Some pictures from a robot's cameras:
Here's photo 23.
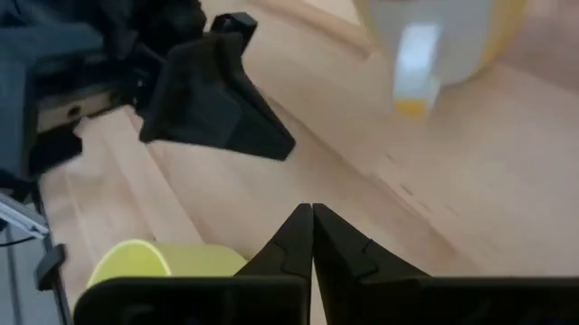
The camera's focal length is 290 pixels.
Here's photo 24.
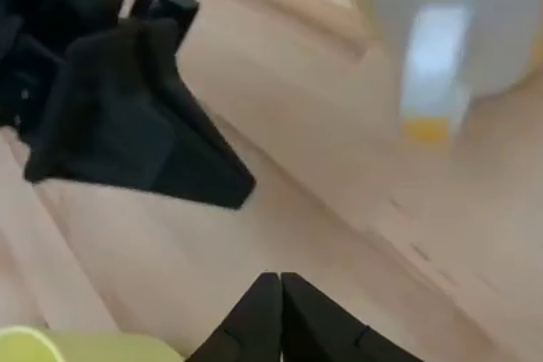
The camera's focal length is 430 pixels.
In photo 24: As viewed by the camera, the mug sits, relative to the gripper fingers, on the right.
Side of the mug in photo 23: right.
